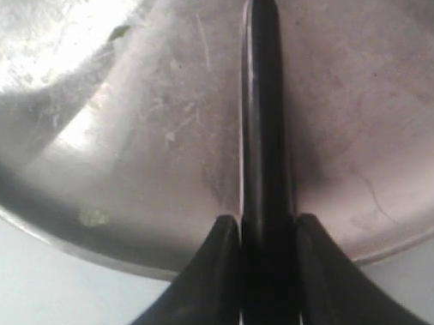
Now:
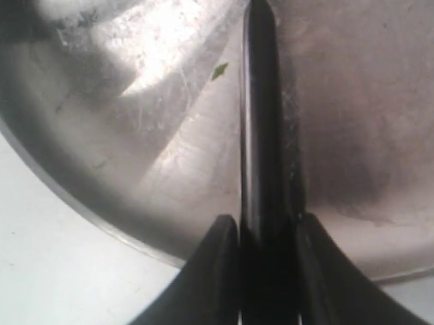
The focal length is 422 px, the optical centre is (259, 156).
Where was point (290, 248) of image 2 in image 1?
on the gripper
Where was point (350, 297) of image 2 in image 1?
on the gripper
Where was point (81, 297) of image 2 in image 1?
out of view
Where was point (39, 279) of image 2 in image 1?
out of view
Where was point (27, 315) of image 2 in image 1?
out of view
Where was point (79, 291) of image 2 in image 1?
out of view
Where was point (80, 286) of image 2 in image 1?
out of view
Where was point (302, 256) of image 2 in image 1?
on the gripper
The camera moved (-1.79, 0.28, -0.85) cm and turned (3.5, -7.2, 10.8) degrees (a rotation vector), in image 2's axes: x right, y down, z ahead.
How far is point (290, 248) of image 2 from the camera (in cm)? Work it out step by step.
In image 1: it moves with the camera, so can't triangulate
Estimated depth: about 10.0 cm
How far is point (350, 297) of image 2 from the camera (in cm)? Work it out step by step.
In image 1: it moves with the camera, so can't triangulate
Estimated depth: about 7.9 cm
